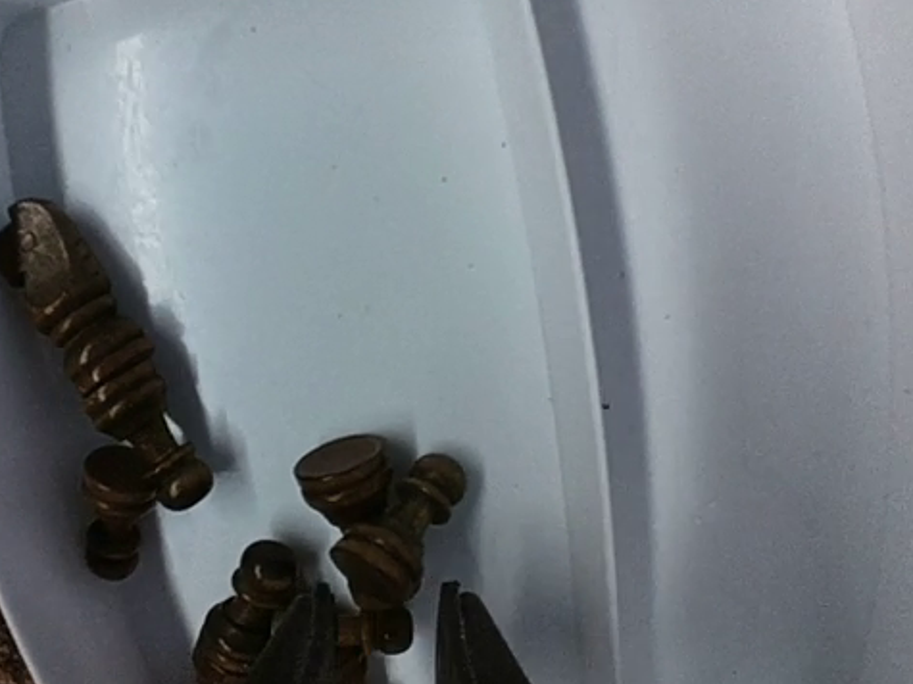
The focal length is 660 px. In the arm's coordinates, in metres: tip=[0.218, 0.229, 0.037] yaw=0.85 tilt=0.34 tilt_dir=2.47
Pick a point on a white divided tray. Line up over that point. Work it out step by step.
White divided tray: pixel (514, 37)
Where the gripper would land: (388, 582)
Error right in the picture ≈ 0.022 m
Error up in the picture ≈ 0.092 m
Picture right, in the arm's axes = (cos(yaw), sin(yaw)) = (cos(0.85), sin(0.85)) = (0.660, 0.751)
Picture up, in the arm's axes = (-sin(yaw), cos(yaw)) = (-0.751, 0.660)
Move = error right × picture right + error up × picture up = 0.022 × (0.660, 0.751) + 0.092 × (-0.751, 0.660) = (-0.055, 0.077) m
Goal = tip + move = (0.218, 0.229) + (-0.055, 0.077) = (0.163, 0.306) m
Distance to move = √((-0.055)² + 0.077²) = 0.095 m
Lined up to begin with (within 0.02 m)? 0.095 ≥ 0.02, so no
